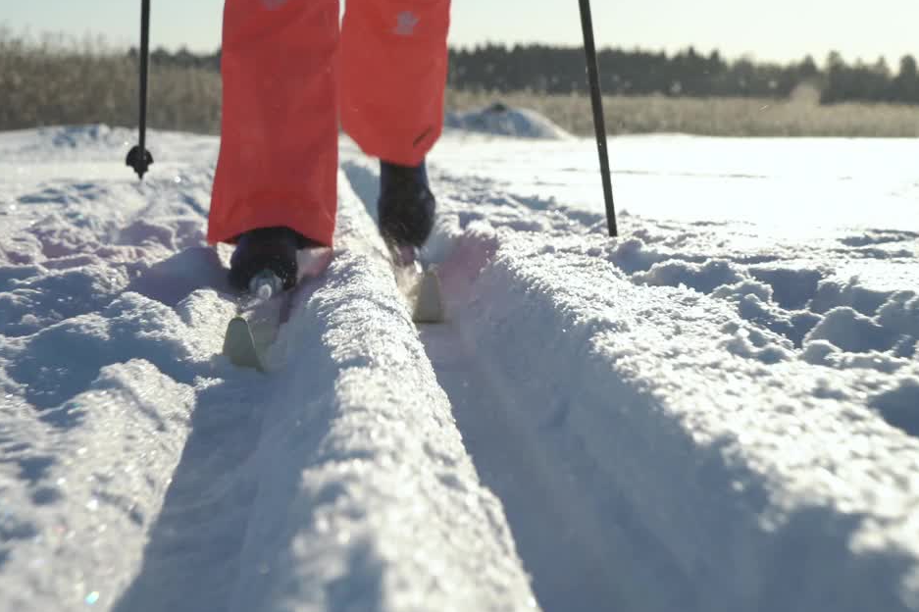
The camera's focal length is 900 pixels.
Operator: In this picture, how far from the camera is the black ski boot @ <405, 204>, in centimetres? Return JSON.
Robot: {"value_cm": 201.2}
